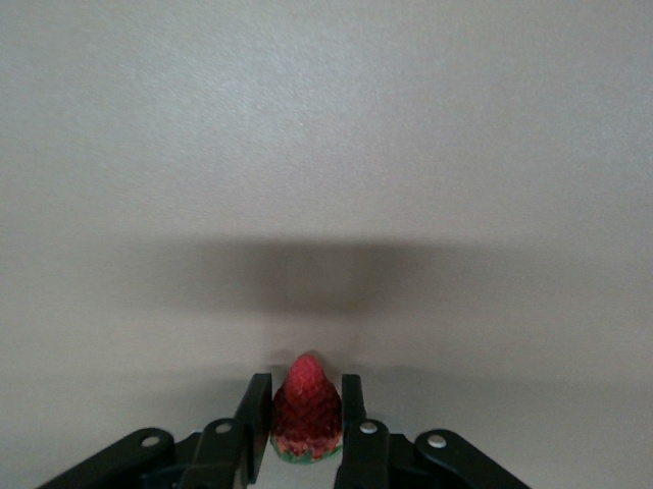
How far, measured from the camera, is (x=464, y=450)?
105mm

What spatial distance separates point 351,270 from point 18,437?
15.9 centimetres

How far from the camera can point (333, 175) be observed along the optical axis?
15.5 centimetres

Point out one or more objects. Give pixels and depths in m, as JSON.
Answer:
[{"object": "clamped strawberry", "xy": [304, 413], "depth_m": 0.147}]

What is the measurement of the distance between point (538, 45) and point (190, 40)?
13.2cm

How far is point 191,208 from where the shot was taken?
15.5 cm

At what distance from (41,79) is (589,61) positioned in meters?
0.208

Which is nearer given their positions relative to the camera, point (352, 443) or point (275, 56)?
point (352, 443)

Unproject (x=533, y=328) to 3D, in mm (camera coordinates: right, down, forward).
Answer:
(88, 34, 170)

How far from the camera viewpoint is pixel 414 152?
0.155 m

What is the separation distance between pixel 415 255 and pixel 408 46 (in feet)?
0.264

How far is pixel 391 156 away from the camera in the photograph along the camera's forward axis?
0.155 m

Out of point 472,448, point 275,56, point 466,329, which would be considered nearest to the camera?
point 472,448

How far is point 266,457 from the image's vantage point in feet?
0.565

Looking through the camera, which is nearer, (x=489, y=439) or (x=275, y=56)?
(x=275, y=56)

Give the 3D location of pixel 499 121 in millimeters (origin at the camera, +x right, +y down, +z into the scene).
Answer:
(67, -50, 155)

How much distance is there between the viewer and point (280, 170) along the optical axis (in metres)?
0.154

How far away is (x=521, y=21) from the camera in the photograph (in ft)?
0.488
